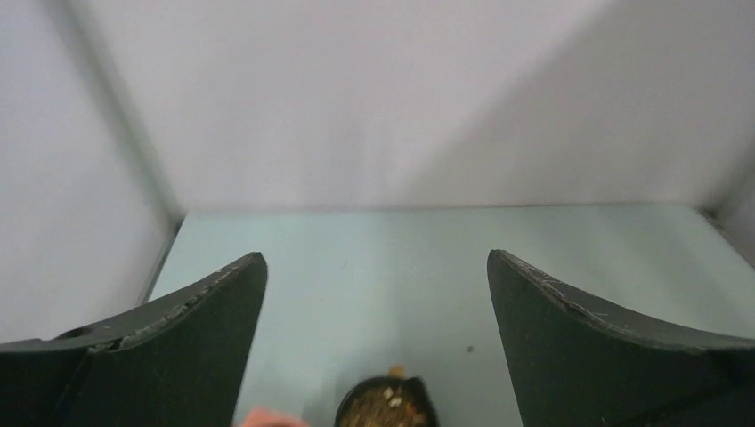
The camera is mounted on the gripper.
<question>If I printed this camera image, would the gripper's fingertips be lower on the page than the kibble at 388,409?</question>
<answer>no</answer>
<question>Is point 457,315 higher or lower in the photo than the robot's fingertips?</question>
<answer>lower</answer>
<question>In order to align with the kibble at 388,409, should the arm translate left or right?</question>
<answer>right</answer>
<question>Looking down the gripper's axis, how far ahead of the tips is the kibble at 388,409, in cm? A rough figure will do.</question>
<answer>about 4cm</answer>
